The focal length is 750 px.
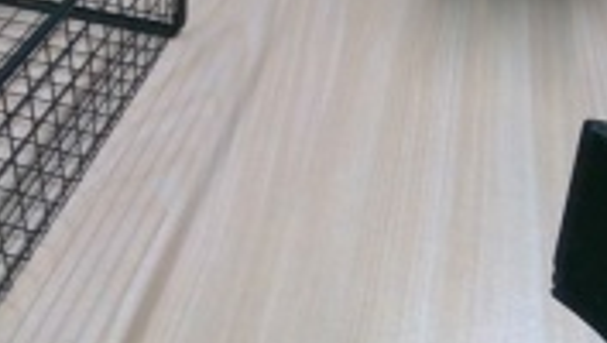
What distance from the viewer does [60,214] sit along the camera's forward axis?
25.6 centimetres

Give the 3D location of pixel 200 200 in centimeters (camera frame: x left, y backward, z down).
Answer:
(3.8, -27.0, 1.1)

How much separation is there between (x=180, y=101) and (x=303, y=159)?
0.059 meters

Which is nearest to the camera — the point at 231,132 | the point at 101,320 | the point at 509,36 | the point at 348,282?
the point at 101,320

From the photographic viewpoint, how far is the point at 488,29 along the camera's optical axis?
37.0cm

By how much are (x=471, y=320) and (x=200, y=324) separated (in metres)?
0.082

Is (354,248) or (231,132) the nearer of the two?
(354,248)

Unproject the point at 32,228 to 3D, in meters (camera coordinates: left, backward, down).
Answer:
(0.094, -0.250, 0.020)

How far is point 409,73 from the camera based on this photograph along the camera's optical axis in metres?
0.338

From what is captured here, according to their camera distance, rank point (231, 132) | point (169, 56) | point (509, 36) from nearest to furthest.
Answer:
point (231, 132), point (169, 56), point (509, 36)

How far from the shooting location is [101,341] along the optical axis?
0.732ft

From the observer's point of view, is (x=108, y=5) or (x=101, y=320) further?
(x=108, y=5)

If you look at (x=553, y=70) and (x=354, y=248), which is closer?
(x=354, y=248)

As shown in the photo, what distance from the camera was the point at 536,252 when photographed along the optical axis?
0.892 ft

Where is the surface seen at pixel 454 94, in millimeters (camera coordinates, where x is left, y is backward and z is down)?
(-61, -330, -33)

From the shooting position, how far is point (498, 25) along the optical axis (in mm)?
374

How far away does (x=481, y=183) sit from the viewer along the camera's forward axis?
0.293 m

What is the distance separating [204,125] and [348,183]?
0.203 ft

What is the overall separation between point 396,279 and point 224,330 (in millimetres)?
59

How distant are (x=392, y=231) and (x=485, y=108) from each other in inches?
3.33

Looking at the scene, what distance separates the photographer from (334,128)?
306 mm

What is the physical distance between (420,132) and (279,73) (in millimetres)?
64

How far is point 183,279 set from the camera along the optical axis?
243 millimetres
